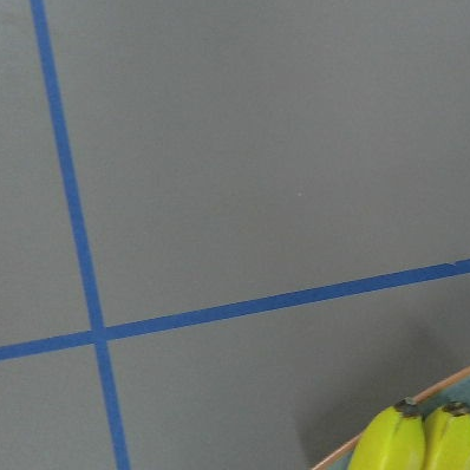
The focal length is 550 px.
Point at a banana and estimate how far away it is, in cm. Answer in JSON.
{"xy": [391, 443], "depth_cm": 31.8}
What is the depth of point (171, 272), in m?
0.411
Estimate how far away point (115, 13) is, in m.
0.416
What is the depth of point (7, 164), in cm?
41.4
